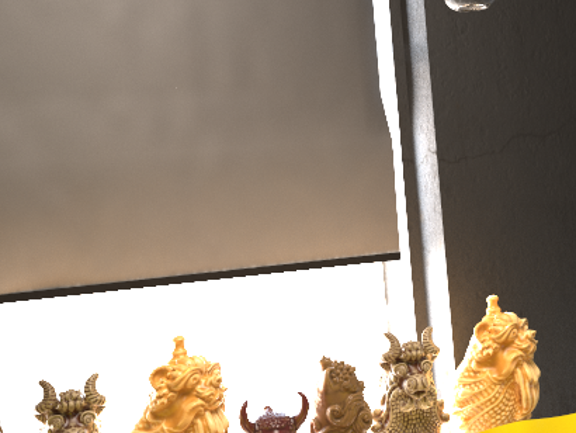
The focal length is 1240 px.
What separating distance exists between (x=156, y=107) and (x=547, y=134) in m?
1.48

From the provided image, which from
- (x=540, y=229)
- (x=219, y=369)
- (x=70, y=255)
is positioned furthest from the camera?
(x=540, y=229)

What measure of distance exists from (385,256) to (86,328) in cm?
111

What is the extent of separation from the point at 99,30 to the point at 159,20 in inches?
8.5

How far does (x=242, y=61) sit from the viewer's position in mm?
4567

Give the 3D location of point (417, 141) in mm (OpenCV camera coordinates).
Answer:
(493, -285, 4712)

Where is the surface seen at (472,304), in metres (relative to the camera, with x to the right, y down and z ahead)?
(0.68, 0.33, 4.60)

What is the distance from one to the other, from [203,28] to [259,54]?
8.8 inches

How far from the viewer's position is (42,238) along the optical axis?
4.33 meters

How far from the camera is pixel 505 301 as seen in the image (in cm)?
464

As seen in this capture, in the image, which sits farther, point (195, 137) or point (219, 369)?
point (195, 137)

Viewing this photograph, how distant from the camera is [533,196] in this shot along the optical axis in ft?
15.4

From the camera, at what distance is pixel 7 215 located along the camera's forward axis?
4.28m

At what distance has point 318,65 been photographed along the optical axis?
466 centimetres

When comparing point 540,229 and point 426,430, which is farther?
point 540,229

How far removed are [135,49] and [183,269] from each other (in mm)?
789

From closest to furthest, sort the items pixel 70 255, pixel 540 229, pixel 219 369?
pixel 219 369, pixel 70 255, pixel 540 229

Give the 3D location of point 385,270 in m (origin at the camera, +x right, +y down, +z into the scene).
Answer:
(0.39, 0.22, 5.00)

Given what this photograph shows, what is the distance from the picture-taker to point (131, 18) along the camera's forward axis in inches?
175

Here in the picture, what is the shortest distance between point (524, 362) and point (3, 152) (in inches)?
73.4

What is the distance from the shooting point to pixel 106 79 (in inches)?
174

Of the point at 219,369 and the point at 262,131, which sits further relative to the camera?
the point at 262,131

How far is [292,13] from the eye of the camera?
15.2 ft
